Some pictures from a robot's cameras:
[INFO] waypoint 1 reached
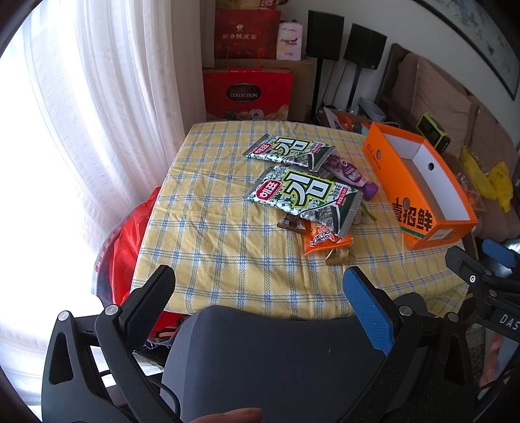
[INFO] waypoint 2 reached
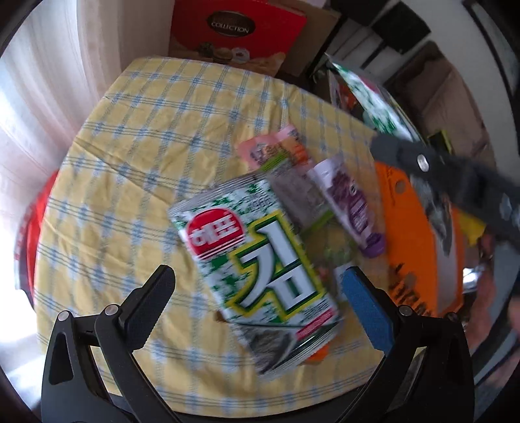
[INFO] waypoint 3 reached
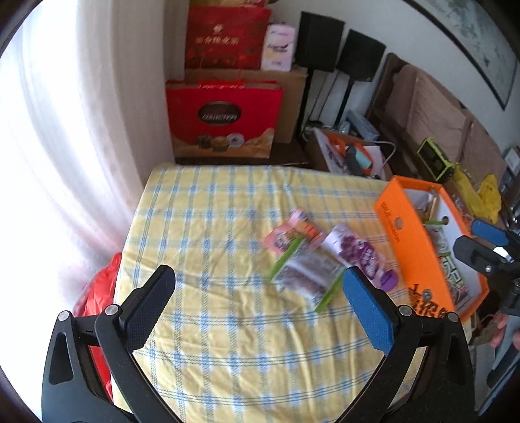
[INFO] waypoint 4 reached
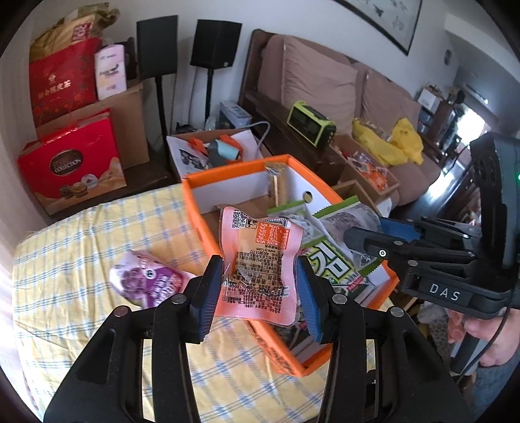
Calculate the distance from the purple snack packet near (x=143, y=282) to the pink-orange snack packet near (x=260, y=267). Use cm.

About 15.4 cm, straight-line.

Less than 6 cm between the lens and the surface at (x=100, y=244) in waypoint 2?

Nope.

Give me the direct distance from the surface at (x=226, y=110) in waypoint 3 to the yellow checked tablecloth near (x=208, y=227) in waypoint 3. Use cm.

Somewhere around 36.3 cm.

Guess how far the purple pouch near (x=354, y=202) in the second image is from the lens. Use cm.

It's 19.5 cm away.

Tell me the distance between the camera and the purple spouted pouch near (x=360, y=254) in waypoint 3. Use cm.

The depth is 22.8 cm.

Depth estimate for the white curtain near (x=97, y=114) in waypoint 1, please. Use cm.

Roughly 25.4 cm.

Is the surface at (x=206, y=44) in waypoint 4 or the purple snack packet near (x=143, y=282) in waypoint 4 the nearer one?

That would be the purple snack packet near (x=143, y=282) in waypoint 4.

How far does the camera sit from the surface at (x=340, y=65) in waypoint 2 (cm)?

Maybe 9.4 cm.

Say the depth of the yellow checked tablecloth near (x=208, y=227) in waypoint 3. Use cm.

25.2 cm, roughly.

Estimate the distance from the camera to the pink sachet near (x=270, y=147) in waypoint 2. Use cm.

That's 19.5 cm.

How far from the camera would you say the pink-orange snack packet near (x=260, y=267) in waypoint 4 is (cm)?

The pink-orange snack packet near (x=260, y=267) in waypoint 4 sits about 11.9 cm away.

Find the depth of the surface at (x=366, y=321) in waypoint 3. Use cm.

Around 7.3 cm.

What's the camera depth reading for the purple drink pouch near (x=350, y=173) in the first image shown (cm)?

31.0 cm or so.

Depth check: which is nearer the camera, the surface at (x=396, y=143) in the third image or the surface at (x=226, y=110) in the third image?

That's the surface at (x=226, y=110) in the third image.

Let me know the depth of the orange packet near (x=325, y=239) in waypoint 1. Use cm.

The orange packet near (x=325, y=239) in waypoint 1 sits about 23.6 cm away.

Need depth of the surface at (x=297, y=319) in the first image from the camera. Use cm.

It's 19.1 cm away.

